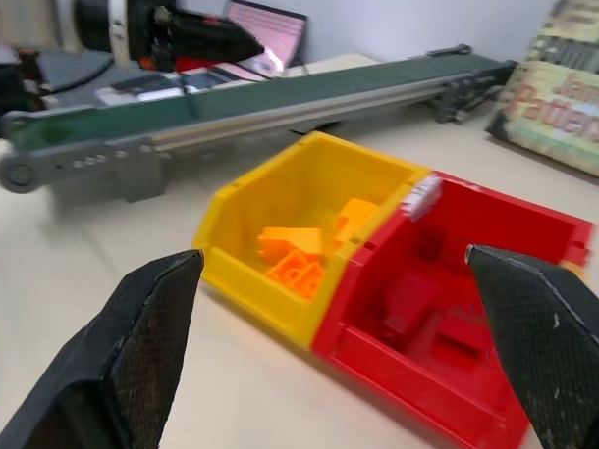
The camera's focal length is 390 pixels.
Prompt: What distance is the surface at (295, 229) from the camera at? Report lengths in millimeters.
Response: approximately 325 mm

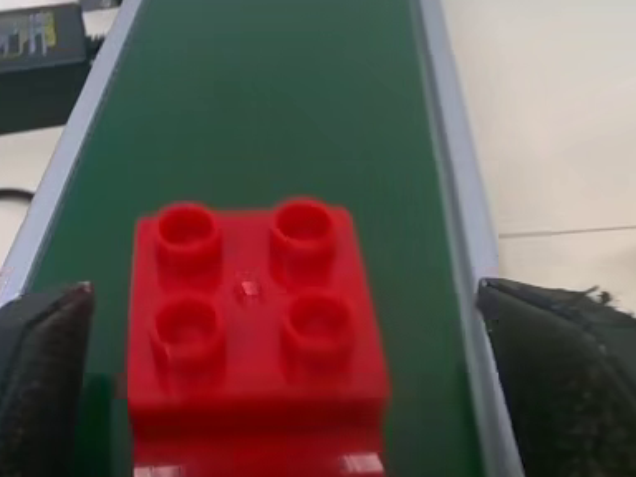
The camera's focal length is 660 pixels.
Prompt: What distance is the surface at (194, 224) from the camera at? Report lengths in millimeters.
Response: approximately 96 mm

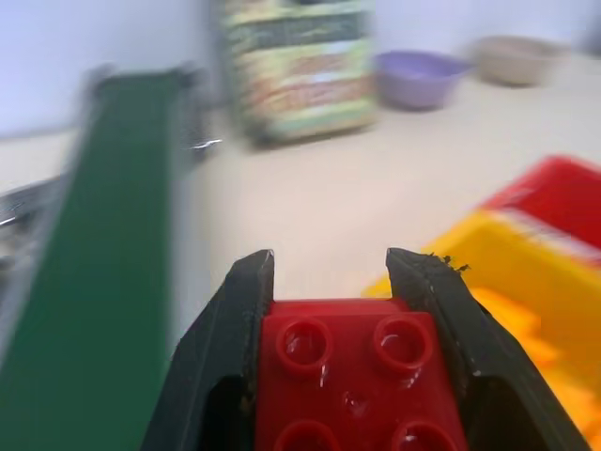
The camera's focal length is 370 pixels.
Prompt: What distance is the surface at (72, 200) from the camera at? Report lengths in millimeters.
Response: approximately 277 mm

